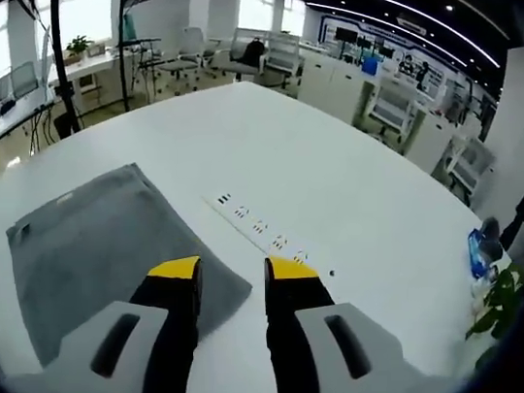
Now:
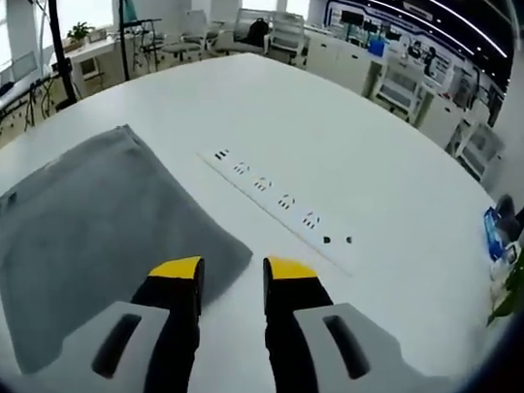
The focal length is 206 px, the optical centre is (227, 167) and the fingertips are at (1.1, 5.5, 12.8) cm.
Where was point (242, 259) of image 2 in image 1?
[242, 293]
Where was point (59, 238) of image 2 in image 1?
[78, 273]
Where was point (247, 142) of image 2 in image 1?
[246, 182]
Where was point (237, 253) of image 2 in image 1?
[238, 286]
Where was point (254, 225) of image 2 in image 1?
[252, 263]
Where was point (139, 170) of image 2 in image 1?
[149, 212]
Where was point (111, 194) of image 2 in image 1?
[126, 235]
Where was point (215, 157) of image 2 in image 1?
[219, 202]
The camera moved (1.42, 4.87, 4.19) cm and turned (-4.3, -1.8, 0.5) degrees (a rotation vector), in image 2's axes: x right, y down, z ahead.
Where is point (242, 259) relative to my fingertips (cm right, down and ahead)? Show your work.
Match in image 1: (242, 293)
Lens distortion: too large to triangulate
Depth by eye ≈ 20.7 cm
Right of the camera ≈ 1.6 cm
Down from the camera ≈ 10.0 cm
From the fingertips = (right, down, depth) − fingertips = (1.6, 10.0, 20.7) − (1.1, 5.5, 12.8) = (0.5, 4.5, 7.9) cm
Between the fingers? no
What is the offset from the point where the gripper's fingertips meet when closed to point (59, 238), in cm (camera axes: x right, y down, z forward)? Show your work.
Match in image 1: (78, 273)
Lens distortion: too large to triangulate
Depth by eye ≈ 19.9 cm
Right of the camera ≈ -23.0 cm
Down from the camera ≈ 9.7 cm
From the fingertips = (right, down, depth) − fingertips = (-23.0, 9.7, 19.9) − (1.1, 5.5, 12.8) = (-24.1, 4.2, 7.1) cm
Between the fingers? no
